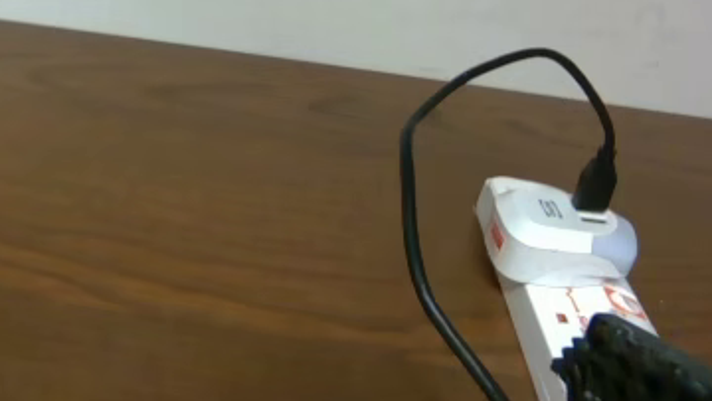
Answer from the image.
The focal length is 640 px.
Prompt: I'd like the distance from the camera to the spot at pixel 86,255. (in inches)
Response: 13.4 in

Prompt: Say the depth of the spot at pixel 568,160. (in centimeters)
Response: 52.5 cm

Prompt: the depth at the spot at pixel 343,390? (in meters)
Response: 0.306 m

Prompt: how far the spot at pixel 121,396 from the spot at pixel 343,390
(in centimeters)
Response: 10.0 cm

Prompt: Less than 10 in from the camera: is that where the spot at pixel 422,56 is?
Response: No

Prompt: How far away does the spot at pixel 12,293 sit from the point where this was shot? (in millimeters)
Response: 307 mm

